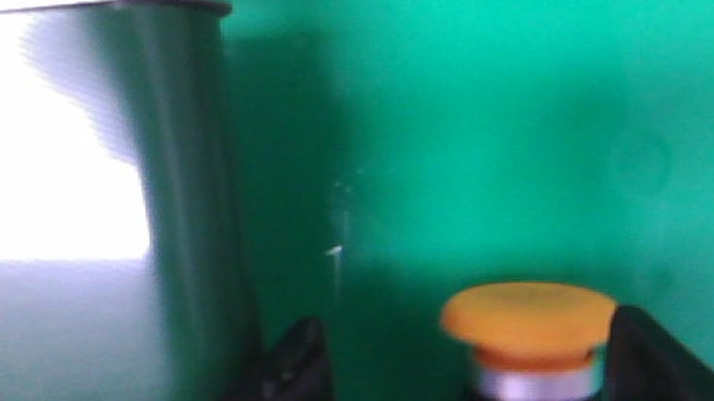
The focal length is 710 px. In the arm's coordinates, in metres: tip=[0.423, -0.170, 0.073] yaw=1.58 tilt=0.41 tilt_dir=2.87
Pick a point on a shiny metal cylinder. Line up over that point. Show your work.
Shiny metal cylinder: at (101, 208)
Spot straight below the gripper: (468, 352)
Offset right in the picture: about -0.056 m
Offset up in the picture: about 0.028 m
Picture right, in the arm's axes = (cos(yaw), sin(yaw)) = (cos(1.58), sin(1.58)) = (-0.009, 1.000)
Picture up, in the arm's axes = (-sin(yaw), cos(yaw)) = (-1.000, -0.009)
Move = offset right * picture right + offset up * picture up = -0.056 * (-0.009, 1.000) + 0.028 * (-1.000, -0.009) = (-0.027, -0.056) m
New position = tip + move = (0.423, -0.170) + (-0.027, -0.056) = (0.396, -0.226) m
Length of the move = sqrt((-0.027)^2 + (-0.056)^2) = 0.062 m
Lined up to begin with (within 0.02 m)? 0.062 >= 0.02, so no
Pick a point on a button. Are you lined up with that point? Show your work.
Button: at (525, 345)
Spot straight below the gripper: (468, 352)
Offset right in the picture: about 0.010 m
Offset up in the picture: about 0.002 m
Picture right, in the arm's axes = (cos(yaw), sin(yaw)) = (cos(1.58), sin(1.58)) = (-0.009, 1.000)
Picture up, in the arm's axes = (-sin(yaw), cos(yaw)) = (-1.000, -0.009)
Move = offset right * picture right + offset up * picture up = 0.010 * (-0.009, 1.000) + 0.002 * (-1.000, -0.009) = (-0.002, 0.010) m
New position = tip + move = (0.423, -0.170) + (-0.002, 0.010) = (0.421, -0.160) m
Length of the move = sqrt((-0.002)^2 + 0.010^2) = 0.010 m
Lined up (within 0.02 m)? 0.010 < 0.02, so yes
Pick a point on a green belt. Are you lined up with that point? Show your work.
Green belt: at (583, 63)
Spot straight below the gripper: (468, 352)
Offset right in the picture: about 0.031 m
Offset up in the picture: about 0.058 m
Picture right, in the arm's axes = (cos(yaw), sin(yaw)) = (cos(1.58), sin(1.58)) = (-0.009, 1.000)
Picture up, in the arm's axes = (-sin(yaw), cos(yaw)) = (-1.000, -0.009)
Move = offset right * picture right + offset up * picture up = 0.031 * (-0.009, 1.000) + 0.058 * (-1.000, -0.009) = (-0.058, 0.030) m
New position = tip + move = (0.423, -0.170) + (-0.058, 0.030) = (0.365, -0.140) m
Length of the move = sqrt((-0.058)^2 + 0.030^2) = 0.065 m
Lined up (within 0.02 m)? 0.065 >= 0.02, so no
